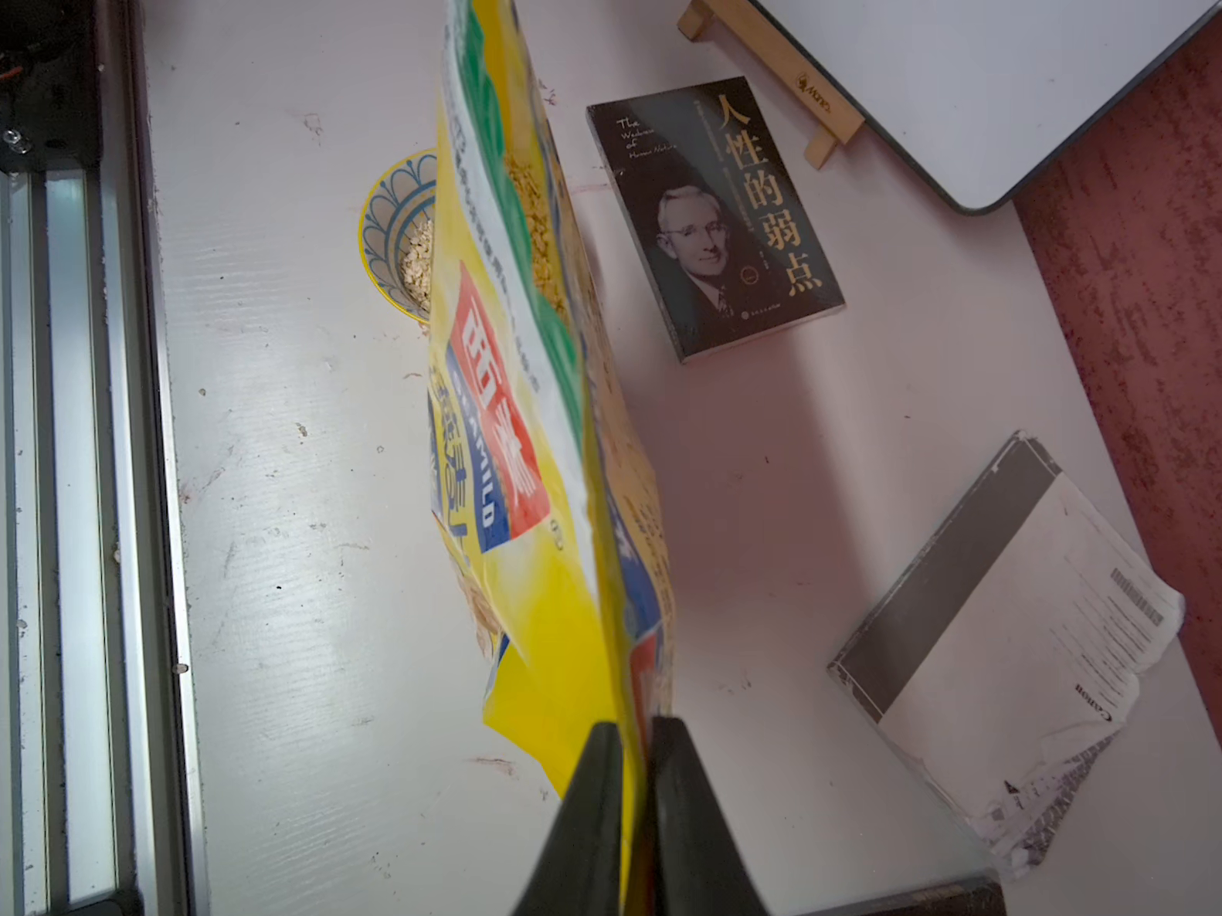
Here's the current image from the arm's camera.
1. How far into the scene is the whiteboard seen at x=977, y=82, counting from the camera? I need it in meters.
Approx. 0.371 m
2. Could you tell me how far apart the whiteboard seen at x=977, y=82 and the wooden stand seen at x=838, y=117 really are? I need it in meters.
Approx. 0.093 m
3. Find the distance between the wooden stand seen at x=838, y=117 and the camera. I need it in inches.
Approx. 16.1 in
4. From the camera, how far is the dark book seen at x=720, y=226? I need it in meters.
Approx. 0.414 m
